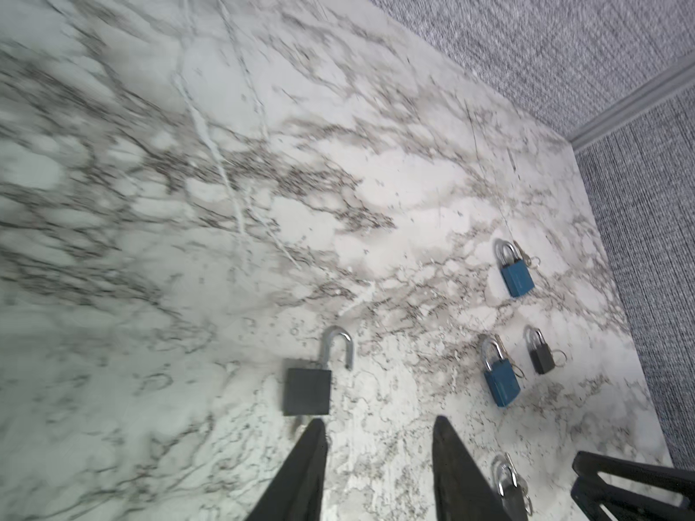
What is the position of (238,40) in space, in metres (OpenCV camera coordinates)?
(-0.097, -0.187, 0.282)

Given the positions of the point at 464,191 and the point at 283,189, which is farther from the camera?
the point at 464,191

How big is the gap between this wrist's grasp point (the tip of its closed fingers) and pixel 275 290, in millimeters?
150

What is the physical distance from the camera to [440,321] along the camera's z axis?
29.1cm

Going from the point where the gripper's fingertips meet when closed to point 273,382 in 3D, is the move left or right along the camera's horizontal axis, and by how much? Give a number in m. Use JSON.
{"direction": "left", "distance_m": 0.059}

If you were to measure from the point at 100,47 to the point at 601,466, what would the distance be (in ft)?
1.458

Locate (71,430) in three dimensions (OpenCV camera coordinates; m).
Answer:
(-0.136, 0.079, 0.158)

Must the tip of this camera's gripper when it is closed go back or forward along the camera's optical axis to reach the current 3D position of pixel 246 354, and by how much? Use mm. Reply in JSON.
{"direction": "forward", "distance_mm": 111}

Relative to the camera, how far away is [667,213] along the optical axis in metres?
0.524

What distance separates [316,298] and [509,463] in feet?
0.823

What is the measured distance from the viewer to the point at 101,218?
19.2 centimetres

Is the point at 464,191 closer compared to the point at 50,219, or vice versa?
the point at 50,219

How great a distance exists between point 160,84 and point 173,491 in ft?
0.830

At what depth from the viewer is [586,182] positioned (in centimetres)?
66.5

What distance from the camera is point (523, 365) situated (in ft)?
1.081

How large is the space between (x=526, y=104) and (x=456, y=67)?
9.68 inches

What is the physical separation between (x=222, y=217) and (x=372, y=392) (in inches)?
6.75

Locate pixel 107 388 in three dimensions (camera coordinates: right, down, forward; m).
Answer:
(-0.127, 0.064, 0.169)

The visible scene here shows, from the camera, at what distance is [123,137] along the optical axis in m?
0.212

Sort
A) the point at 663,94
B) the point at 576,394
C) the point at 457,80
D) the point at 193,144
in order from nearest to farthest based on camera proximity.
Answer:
the point at 193,144 → the point at 576,394 → the point at 457,80 → the point at 663,94

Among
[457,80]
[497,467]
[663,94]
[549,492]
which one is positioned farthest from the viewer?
[663,94]

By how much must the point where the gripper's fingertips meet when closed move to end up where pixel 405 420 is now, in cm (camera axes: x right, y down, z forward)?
(4.0, 7.3, 14.7)

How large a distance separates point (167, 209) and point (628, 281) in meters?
0.810

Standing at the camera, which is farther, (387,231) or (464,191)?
(464,191)

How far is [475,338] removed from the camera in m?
0.306

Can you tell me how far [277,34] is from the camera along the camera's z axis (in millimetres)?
308

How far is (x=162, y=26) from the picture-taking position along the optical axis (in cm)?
25.1
